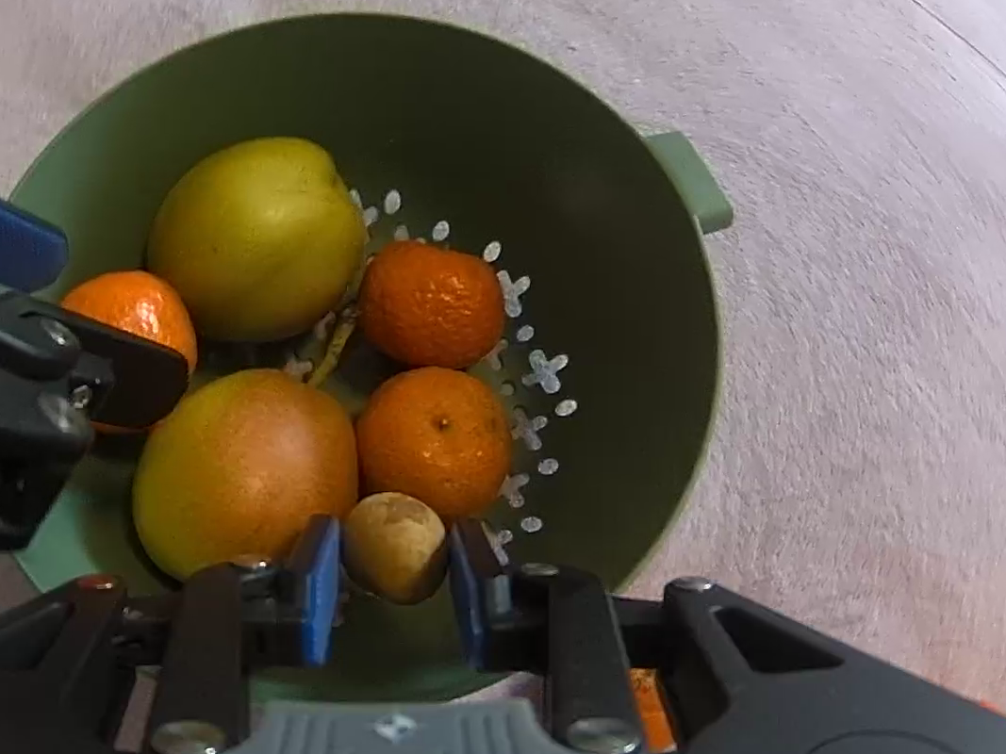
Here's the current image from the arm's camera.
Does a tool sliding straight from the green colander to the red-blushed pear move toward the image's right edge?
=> No.
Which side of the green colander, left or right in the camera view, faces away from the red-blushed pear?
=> Right.
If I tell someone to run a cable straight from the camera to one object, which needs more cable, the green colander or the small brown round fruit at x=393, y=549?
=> The green colander.
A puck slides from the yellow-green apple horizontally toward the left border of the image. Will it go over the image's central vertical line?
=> No.
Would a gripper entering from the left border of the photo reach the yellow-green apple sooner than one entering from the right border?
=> Yes.
